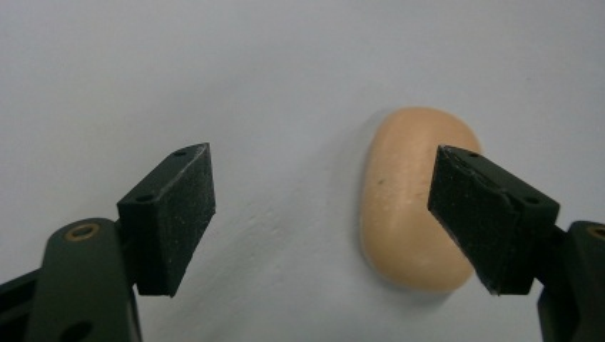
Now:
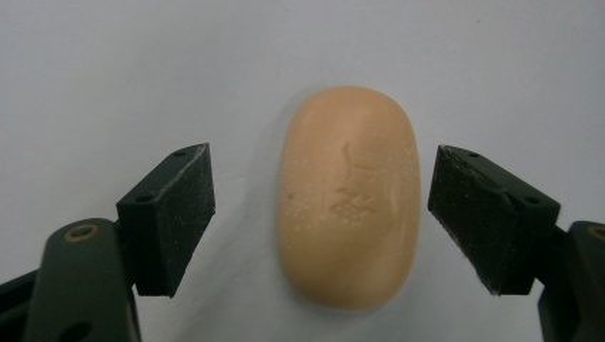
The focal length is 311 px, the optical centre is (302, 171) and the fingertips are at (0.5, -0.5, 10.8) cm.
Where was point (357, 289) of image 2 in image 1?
[435, 269]
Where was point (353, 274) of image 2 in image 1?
[432, 253]
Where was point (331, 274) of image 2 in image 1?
[413, 251]
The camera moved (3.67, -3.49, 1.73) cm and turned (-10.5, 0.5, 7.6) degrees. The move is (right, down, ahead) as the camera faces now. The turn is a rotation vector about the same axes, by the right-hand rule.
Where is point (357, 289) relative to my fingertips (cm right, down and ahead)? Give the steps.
Match in image 1: (435, 269)
Lens distortion: small
With the camera's turn undone = (435, 269) rotated by (10.5, -0.5, -7.6) degrees = (435, 192)
Parallax in y = 192 - 289 = -97 px
Pixels from centre = 192 - 171 = 21 px
Depth = (focal length · move down - pixels from centre · move ahead) / parallax = (311 · (-3.49) - 21 · 1.73) / (-97) = (-1085.39 - 36.33) / (-97) = -1121.72 / (-97) = 11.6 cm
Right of the camera = (x - centre x) · depth / focal length = (357 - 302) · 11.6 / 311 = 2.1 cm
Down from the camera = (y - centre y) · depth / focal length = (289 - 171) · 11.6 / 311 = 4.4 cm
Offset = (right, down, depth) - fingertips = (2.1, 4.4, 11.6) - (0.5, -0.5, 10.8) = (1.6, 4.9, 0.8) cm
Between the fingers? no
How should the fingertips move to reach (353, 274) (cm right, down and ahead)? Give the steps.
Match in image 1: (432, 253)
Lens distortion: small
With the camera's turn undone = (432, 253) rotated by (10.5, -0.5, -7.6) degrees = (431, 177)
Parallax in y = 177 - 274 = -97 px
Pixels from centre = 177 - 171 = 6 px
Depth = (focal length · move down - pixels from centre · move ahead) / parallax = (311 · (-3.49) - 6 · 1.73) / (-97) = (-1085.39 - 10.38) / (-97) = -1095.77 / (-97) = 11.3 cm
Right of the camera = (x - centre x) · depth / focal length = (353 - 302) · 11.3 / 311 = 1.9 cm
Down from the camera = (y - centre y) · depth / focal length = (274 - 171) · 11.3 / 311 = 3.7 cm
Offset = (right, down, depth) - fingertips = (1.9, 3.7, 11.3) - (0.5, -0.5, 10.8) = (1.4, 4.2, 0.5) cm
Between the fingers? no
